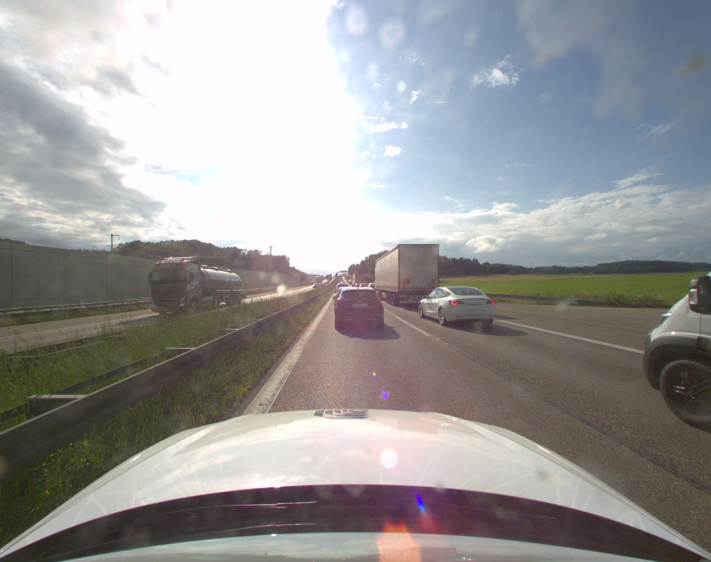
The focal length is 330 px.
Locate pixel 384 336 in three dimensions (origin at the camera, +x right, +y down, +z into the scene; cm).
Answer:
(84, 161, 981)

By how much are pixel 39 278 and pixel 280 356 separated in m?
30.6

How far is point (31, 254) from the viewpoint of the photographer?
2521cm

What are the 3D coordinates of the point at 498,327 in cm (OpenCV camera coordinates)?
(482, 157, 1157)

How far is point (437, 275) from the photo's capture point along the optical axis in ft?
68.2

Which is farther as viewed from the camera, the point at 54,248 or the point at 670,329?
the point at 54,248

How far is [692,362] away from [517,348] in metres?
4.34

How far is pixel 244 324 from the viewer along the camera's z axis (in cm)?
796

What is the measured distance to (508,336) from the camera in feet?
32.0

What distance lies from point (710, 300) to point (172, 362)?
222 inches

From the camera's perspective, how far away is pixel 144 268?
40.4 meters

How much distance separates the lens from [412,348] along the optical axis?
7.93 metres

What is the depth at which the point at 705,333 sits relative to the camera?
3.58 metres

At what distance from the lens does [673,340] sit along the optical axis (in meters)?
3.85

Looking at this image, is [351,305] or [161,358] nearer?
[161,358]

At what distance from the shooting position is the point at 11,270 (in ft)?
77.2

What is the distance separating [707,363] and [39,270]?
37.1m

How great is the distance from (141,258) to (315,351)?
137 feet

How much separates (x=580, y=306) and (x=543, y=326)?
1333 centimetres

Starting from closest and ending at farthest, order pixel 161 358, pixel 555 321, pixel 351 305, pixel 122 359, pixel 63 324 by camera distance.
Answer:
pixel 122 359 < pixel 161 358 < pixel 351 305 < pixel 555 321 < pixel 63 324

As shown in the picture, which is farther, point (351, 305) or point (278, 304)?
point (278, 304)

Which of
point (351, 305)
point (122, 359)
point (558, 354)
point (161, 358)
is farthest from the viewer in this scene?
point (351, 305)

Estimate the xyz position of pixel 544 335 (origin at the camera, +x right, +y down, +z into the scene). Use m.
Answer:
(5.36, 1.53, 9.80)
